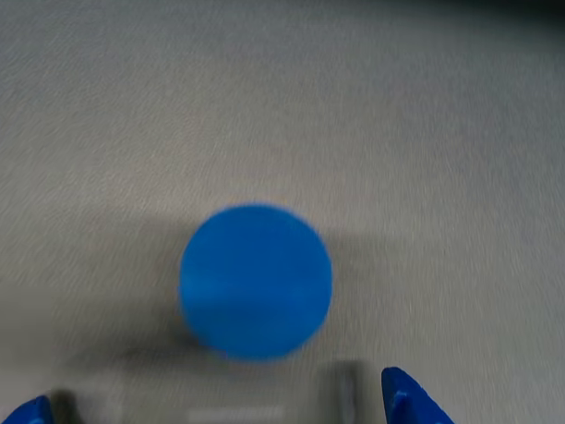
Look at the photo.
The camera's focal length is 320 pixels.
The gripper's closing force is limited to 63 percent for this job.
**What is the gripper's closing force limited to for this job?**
It is limited to 63 percent.

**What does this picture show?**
A round blue object is seen against a plain grey surface, with two blue tips poking in at the bottom edge.

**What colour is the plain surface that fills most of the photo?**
Grey

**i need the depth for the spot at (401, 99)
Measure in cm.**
The camera sees the spot at (401, 99) at a depth of 13.4cm.

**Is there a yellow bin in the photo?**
No, there is no yellow bin in view.

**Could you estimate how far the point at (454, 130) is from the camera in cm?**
Relative to the camera, the point at (454, 130) sits at a depth of 13.4cm.

